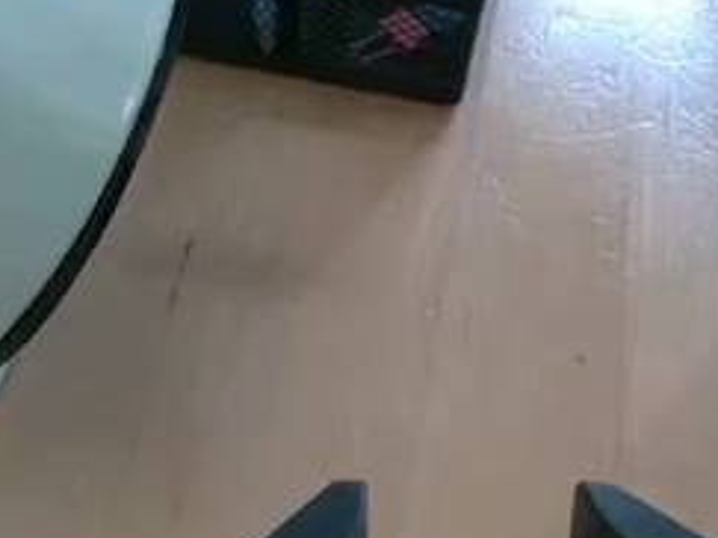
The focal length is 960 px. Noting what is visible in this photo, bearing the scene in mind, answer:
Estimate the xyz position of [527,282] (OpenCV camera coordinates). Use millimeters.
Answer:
(44, 4, 254)

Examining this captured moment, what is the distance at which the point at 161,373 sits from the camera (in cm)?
22.3

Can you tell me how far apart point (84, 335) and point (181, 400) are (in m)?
0.030

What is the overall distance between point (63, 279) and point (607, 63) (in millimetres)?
224

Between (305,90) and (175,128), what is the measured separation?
0.043 meters

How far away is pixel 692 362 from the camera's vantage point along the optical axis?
0.791 feet

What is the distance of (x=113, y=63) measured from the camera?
146mm

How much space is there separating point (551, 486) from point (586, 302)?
58mm

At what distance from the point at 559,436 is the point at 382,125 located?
0.372 ft

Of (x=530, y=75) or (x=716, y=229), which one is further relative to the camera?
(x=530, y=75)

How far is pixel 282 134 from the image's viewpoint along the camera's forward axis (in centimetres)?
28.3

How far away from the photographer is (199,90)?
0.292 m

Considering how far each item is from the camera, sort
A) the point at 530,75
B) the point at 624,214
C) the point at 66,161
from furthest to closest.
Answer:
the point at 530,75 → the point at 624,214 → the point at 66,161

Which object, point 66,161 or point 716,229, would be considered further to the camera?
point 716,229

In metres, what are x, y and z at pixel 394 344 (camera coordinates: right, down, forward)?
(0.009, 0.019, 0.235)

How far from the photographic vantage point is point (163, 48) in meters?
0.150

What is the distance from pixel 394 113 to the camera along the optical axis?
0.964 feet

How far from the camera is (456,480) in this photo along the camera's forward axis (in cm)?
21.1

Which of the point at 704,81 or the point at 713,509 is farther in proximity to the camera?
the point at 704,81

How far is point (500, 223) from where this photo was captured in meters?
0.268

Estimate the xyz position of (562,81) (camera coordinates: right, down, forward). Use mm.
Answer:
(65, -59, 313)

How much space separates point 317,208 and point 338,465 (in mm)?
81

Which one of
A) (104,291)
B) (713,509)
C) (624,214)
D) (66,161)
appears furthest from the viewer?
(624,214)
